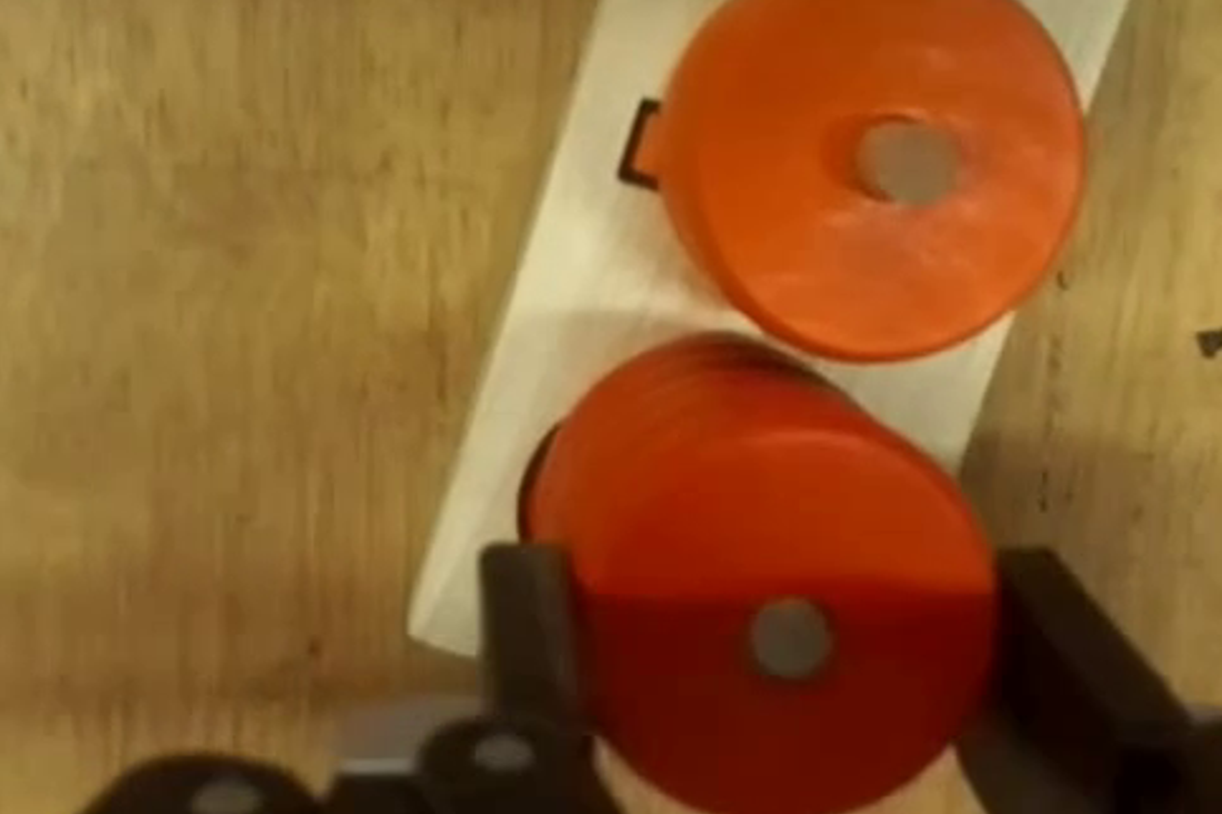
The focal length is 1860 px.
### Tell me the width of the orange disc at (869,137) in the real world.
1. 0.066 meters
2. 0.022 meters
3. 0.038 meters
3. 0.038 meters

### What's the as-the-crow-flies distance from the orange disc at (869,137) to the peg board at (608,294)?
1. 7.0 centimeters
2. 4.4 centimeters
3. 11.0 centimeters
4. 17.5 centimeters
2. 4.4 centimeters

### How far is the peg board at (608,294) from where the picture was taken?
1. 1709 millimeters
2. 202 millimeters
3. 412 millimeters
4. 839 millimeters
2. 202 millimeters

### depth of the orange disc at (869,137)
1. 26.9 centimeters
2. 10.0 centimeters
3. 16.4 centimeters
3. 16.4 centimeters

